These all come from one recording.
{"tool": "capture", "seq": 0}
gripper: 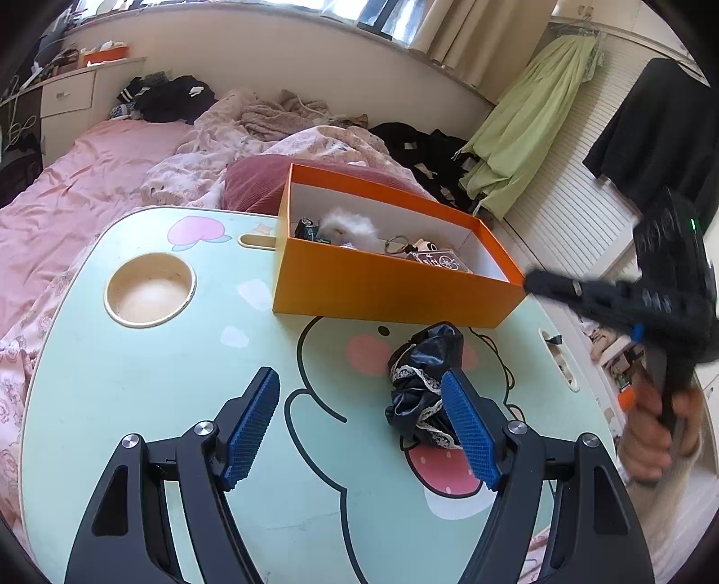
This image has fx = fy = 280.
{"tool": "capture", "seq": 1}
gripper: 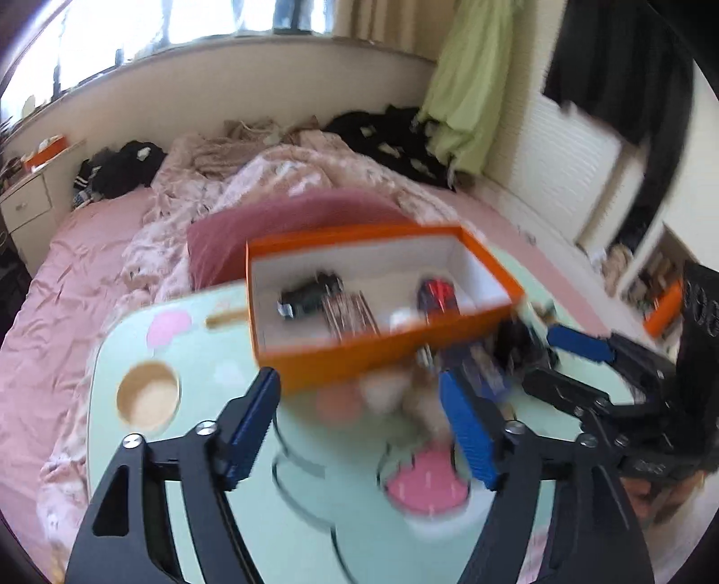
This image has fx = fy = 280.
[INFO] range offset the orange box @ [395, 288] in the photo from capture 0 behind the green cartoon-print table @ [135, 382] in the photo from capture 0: 3.2 in
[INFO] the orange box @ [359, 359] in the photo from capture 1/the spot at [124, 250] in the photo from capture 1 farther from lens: the spot at [124, 250] in the photo from capture 1
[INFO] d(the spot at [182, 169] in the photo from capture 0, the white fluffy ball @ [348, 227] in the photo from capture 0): 18.6 in
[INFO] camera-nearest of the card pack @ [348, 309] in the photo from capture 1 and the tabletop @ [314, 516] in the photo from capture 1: the tabletop
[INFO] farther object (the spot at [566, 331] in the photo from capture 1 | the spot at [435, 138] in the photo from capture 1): the spot at [435, 138] in the photo from capture 1
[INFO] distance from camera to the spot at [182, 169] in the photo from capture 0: 18.0 in
